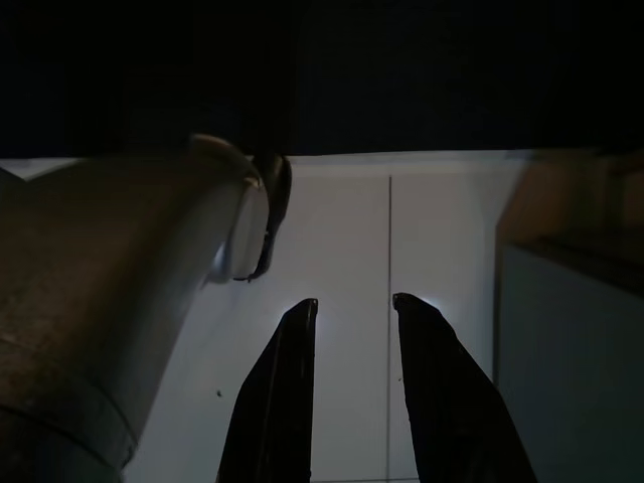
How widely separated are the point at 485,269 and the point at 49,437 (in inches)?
24.50

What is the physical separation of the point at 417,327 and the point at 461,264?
59.0 cm

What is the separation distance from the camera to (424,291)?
652mm

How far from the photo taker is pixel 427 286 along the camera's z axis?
2.137ft

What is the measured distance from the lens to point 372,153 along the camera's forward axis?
61.4 cm

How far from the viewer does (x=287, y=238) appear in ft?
2.084

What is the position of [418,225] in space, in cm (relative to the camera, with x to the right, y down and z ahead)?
(15.0, -1.7, 63.7)

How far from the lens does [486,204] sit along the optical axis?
63.7cm

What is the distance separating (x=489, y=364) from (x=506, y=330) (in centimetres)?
7.8

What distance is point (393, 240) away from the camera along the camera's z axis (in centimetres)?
63.9

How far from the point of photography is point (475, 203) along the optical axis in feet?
2.086

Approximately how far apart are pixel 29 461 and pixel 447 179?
1.943 ft

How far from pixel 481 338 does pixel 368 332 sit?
18.5 cm

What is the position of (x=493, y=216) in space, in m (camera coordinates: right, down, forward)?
(0.269, -0.031, 0.640)

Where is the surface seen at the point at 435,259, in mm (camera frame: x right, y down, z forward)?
(179, 36, 646)

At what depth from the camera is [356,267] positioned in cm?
64.5

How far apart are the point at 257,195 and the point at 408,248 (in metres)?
0.366

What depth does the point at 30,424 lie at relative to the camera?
0.139m
